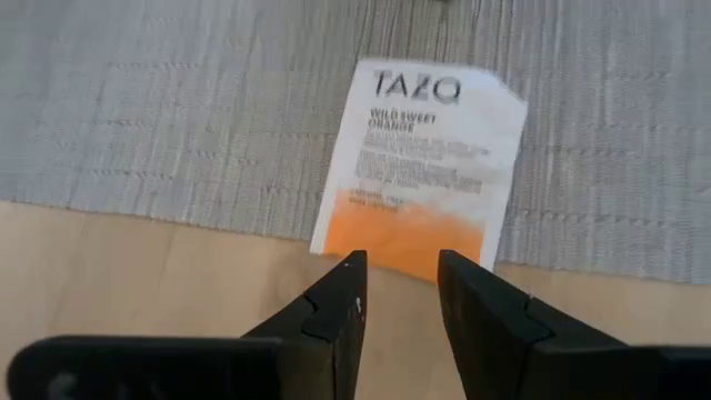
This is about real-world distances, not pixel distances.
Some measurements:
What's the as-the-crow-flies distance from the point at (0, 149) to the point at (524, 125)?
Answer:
25.3 cm
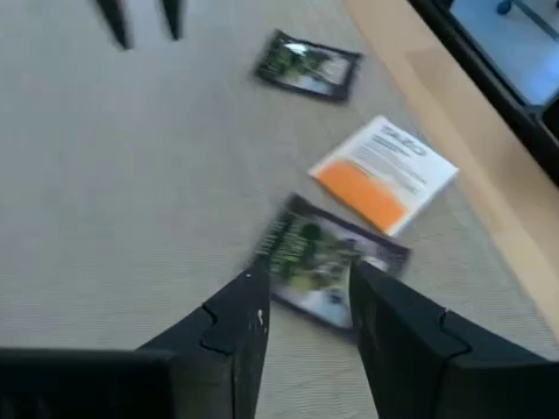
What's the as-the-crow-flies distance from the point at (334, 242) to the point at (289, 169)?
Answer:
6.0 cm
